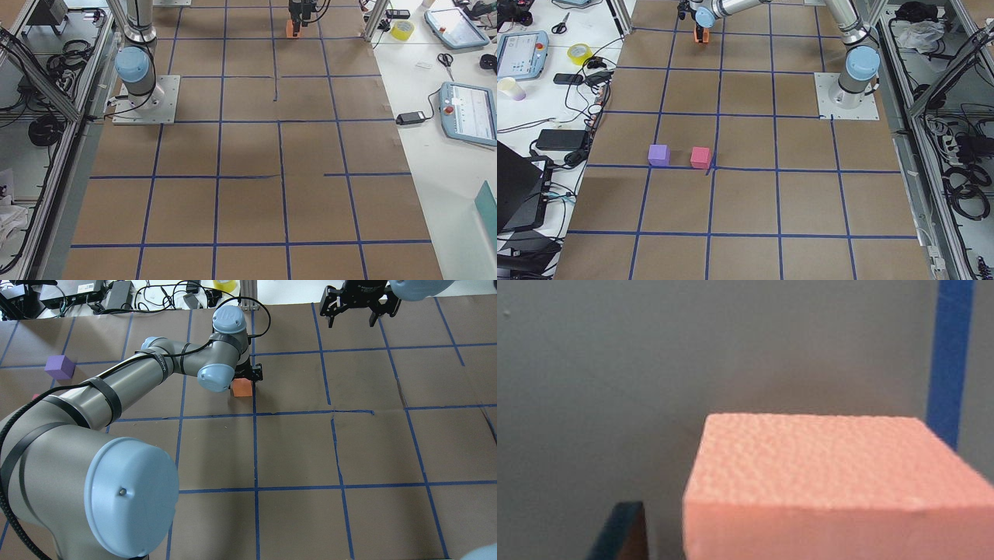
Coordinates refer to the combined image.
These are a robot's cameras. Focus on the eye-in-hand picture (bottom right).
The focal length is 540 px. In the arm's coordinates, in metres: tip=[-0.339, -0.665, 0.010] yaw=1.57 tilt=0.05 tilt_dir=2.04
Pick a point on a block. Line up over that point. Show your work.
Block: at (846, 539)
Going straight down, the gripper lands at: (801, 517)
Error right in the picture ≈ 0.003 m
Error up in the picture ≈ 0.022 m (as if seen from straight overhead; perspective puts the point's pixel below the landing spot)
Picture right, in the arm's axes = (cos(yaw), sin(yaw)) = (cos(1.57), sin(1.57)) = (0.001, 1.000)
Picture up, in the arm's axes = (-sin(yaw), cos(yaw)) = (-1.000, 0.001)
Move = error right × picture right + error up × picture up = 0.003 × (0.001, 1.000) + 0.022 × (-1.000, 0.001) = (-0.022, 0.003) m
New position = tip + move = (-0.339, -0.665) + (-0.022, 0.003) = (-0.361, -0.662) m
Length of the move = √((-0.022)² + 0.003²) = 0.022 m
Lined up before the move (within 0.02 m)? 0.022 ≥ 0.02, so no
